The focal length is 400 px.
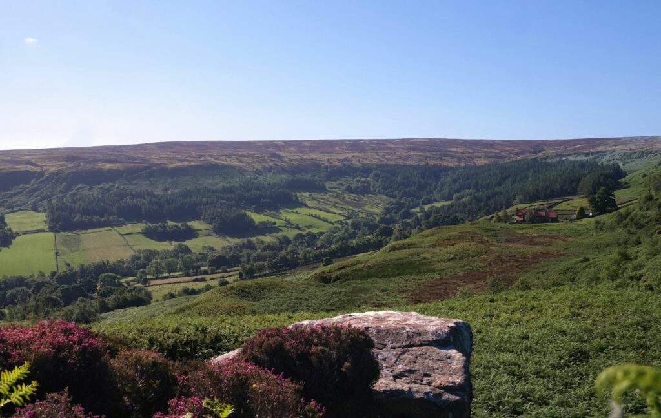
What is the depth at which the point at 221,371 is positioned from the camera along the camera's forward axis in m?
6.50

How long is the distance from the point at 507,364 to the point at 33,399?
504 inches

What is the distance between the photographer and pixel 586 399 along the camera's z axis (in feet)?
34.8

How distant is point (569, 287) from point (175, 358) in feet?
88.4

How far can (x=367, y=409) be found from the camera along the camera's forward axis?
7.73 metres

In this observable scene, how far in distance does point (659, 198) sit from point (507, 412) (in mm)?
57449

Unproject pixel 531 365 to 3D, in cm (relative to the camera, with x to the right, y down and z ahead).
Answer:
(654, 508, 1287)

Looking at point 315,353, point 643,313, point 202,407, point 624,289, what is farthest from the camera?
point 624,289

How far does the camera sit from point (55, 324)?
7.74 meters

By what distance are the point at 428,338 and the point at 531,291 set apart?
22917mm

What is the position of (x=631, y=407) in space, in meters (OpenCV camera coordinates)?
(7.32, 4.81, 9.62)

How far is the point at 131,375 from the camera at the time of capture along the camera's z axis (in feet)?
22.9

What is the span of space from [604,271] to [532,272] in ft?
39.4

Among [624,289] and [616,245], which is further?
[616,245]

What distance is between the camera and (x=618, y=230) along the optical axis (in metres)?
56.0

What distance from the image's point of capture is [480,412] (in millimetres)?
10336

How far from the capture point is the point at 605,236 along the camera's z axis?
179 ft

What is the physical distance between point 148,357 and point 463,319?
17106 mm

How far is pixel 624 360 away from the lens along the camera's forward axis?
12.8 m

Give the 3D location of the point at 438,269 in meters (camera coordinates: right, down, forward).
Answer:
(14.36, 8.06, 52.59)

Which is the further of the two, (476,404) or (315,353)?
(476,404)

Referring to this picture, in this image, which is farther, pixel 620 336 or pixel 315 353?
pixel 620 336

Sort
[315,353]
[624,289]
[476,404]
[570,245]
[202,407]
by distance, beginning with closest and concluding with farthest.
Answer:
[202,407] < [315,353] < [476,404] < [624,289] < [570,245]
